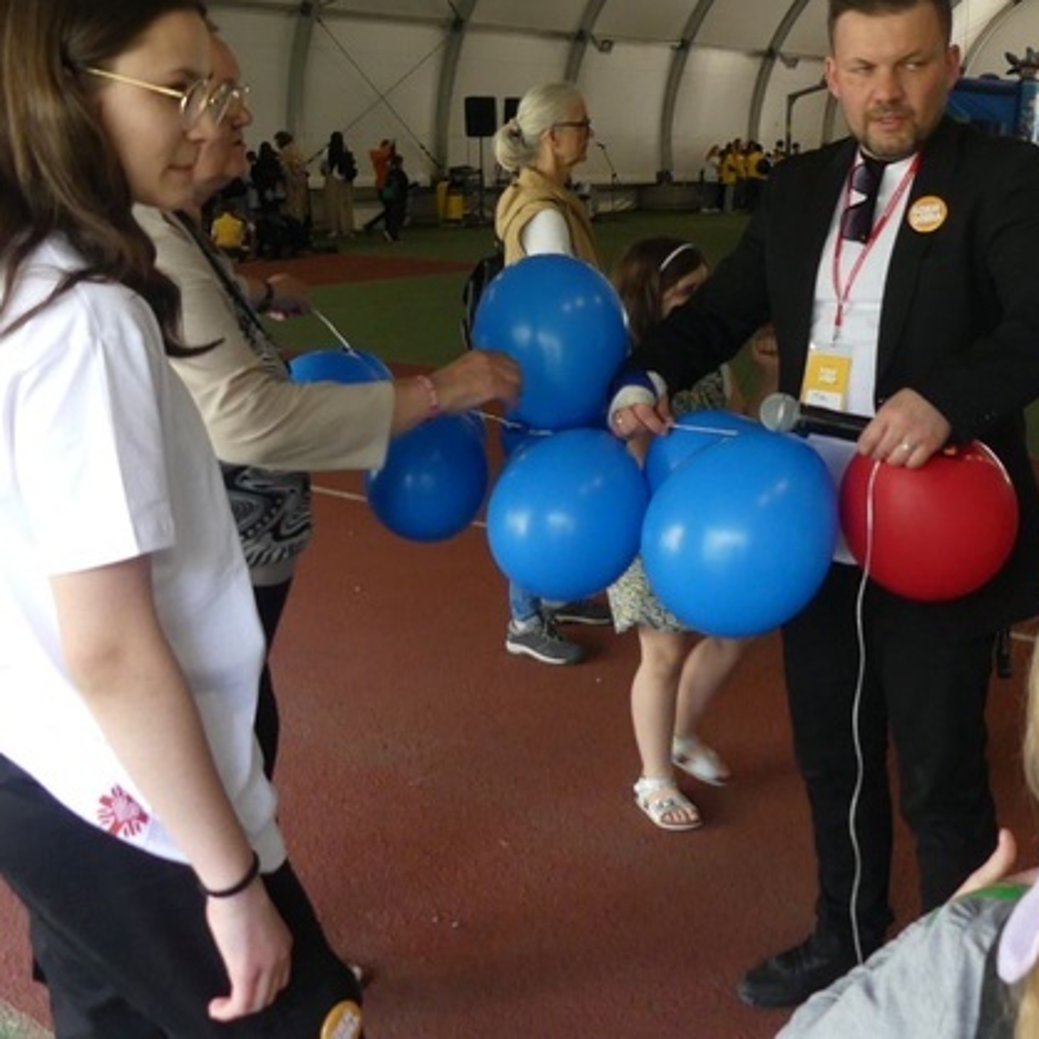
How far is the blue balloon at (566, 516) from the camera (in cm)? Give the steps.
Edge pixels: (566, 430), (566, 602)
True size ≈ 28.1 cm
Size in the image = 602 − 430 = 172 px
Focal length ≈ 1380 px
Distance = focal length × true size ÷ size in the image = 1380 × 28.1 ÷ 172 = 225.5 cm
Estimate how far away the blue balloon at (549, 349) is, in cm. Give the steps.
Edge pixels: (550, 254), (550, 432)
True size ≈ 30.6 cm
Size in the image = 432 − 254 = 178 px
Distance = focal length × true size ÷ size in the image = 1380 × 30.6 ÷ 178 = 237.2 cm
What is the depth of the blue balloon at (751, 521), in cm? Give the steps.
Edge pixels: (741, 432), (741, 639)
True size ≈ 30.7 cm
Size in the image = 639 − 432 = 207 px
Distance = focal length × true size ÷ size in the image = 1380 × 30.7 ÷ 207 = 204.7 cm
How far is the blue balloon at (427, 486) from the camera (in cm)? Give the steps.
Edge pixels: (430, 418), (430, 543)
True size ≈ 21.6 cm
Size in the image = 543 − 418 = 125 px
Distance = focal length × true size ÷ size in the image = 1380 × 21.6 ÷ 125 = 238.5 cm
